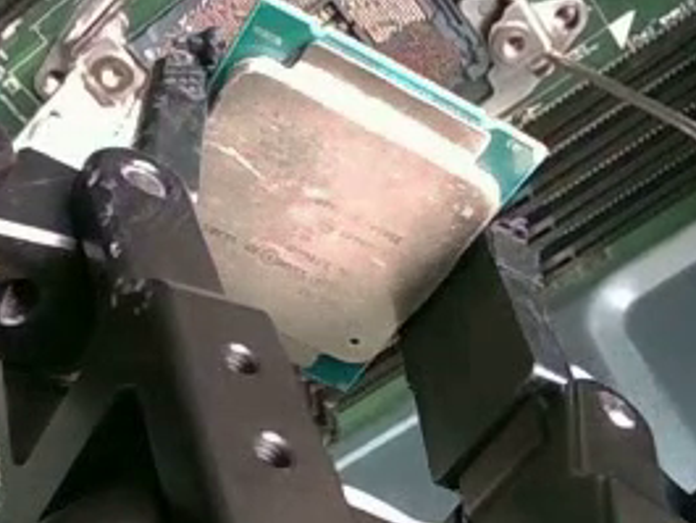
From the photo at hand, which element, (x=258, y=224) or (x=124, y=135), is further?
(x=124, y=135)

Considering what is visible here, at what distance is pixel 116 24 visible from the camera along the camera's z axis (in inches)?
8.26

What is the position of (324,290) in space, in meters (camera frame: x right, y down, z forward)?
(-0.004, 0.004, 0.148)

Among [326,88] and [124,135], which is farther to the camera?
[124,135]

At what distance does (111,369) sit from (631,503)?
5.3cm

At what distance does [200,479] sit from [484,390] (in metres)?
0.067

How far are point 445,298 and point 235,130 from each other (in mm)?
38

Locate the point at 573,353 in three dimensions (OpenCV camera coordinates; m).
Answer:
(0.053, 0.022, 0.250)

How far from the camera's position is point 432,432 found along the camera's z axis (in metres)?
0.141

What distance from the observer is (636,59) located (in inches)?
9.15

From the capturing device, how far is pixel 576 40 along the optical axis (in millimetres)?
229

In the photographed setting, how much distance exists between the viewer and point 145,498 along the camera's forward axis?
0.079m

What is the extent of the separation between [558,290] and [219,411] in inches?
7.46

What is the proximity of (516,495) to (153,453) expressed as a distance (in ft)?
0.167

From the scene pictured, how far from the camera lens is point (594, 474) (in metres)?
0.110

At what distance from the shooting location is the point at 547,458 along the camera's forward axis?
11.9cm

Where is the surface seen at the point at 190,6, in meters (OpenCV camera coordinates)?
(-0.033, -0.052, 0.211)

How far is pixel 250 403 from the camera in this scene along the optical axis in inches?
3.32

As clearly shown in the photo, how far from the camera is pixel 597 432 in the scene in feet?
0.391
